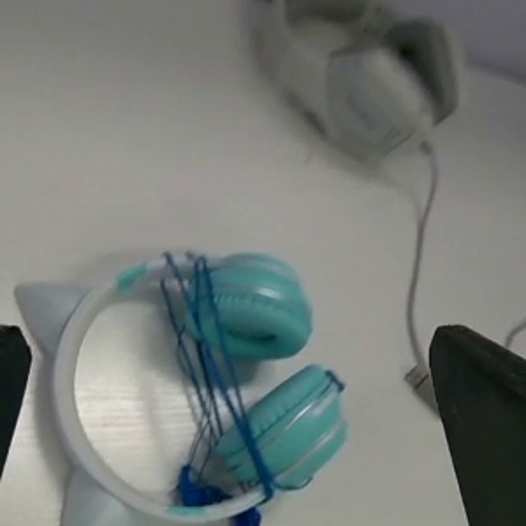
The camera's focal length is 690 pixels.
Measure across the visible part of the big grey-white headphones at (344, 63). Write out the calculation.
Actual size: about 19.4 cm
Opposite edges: (264, 24), (447, 115)
Size in the image = sqrt((447 - 264)^2 + (115 - 24)^2) = 204 px
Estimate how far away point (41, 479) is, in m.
0.399
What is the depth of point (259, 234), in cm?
56.3
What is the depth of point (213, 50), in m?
0.633
